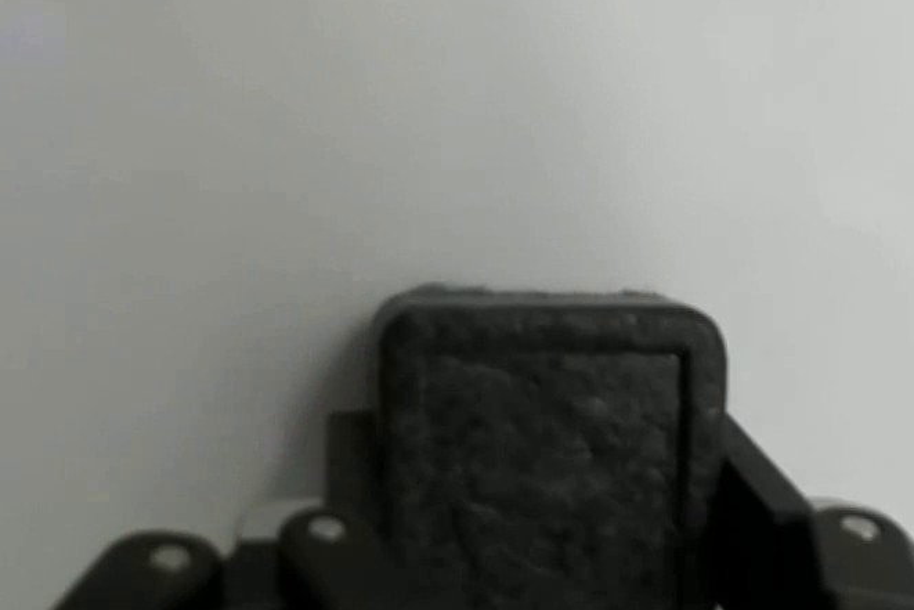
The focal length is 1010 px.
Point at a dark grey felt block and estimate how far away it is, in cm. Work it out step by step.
Position in the image: (548, 404)
Edges: (380, 485), (709, 495)
Size in pixels = √((709 − 380)² + (495 − 485)²) = 329 px
Physical size ≈ 4.7 cm
Distance = focal length × physical size / size in pixels = 1010 × 4.7 / 329 = 14.4 cm
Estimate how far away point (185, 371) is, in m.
0.18
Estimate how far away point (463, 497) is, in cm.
14.7
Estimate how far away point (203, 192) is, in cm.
18.0
